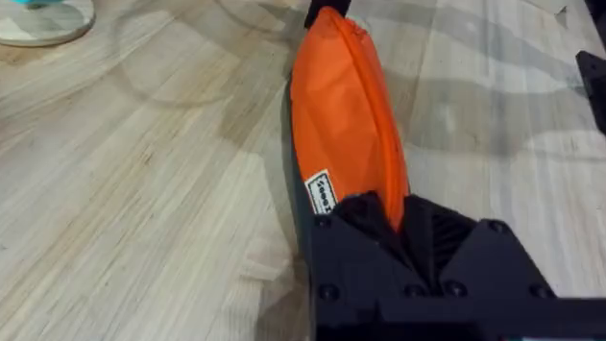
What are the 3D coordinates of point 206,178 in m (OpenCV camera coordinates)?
(-0.074, 0.006, 0.268)

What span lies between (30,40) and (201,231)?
22.9 cm

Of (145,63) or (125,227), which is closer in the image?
(125,227)

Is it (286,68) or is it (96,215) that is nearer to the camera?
(96,215)

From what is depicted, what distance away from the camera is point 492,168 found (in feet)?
1.173

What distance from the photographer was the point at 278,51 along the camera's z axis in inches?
15.14

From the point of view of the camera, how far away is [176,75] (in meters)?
0.324

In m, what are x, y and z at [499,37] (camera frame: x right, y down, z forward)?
(0.303, -0.204, 0.542)

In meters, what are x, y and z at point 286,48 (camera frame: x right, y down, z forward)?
(-0.018, -0.135, 0.390)

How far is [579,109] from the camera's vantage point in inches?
18.66

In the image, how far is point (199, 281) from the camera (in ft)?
0.728

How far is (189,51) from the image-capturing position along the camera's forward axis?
349mm

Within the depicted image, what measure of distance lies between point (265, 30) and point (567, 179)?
14.54 inches

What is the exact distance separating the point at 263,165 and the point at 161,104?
0.104m

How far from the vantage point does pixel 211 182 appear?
26.7 cm

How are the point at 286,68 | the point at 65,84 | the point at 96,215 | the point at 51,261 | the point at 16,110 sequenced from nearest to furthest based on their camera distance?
1. the point at 51,261
2. the point at 96,215
3. the point at 16,110
4. the point at 65,84
5. the point at 286,68

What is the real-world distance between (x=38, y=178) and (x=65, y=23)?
0.164m

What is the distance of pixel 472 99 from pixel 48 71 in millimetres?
435

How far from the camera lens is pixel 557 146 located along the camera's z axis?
40.9cm

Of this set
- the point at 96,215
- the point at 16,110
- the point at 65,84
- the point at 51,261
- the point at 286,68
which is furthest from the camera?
the point at 286,68

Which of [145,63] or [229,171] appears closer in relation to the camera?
[229,171]

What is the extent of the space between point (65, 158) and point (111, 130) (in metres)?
0.039

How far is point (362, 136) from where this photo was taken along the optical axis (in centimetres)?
21.1
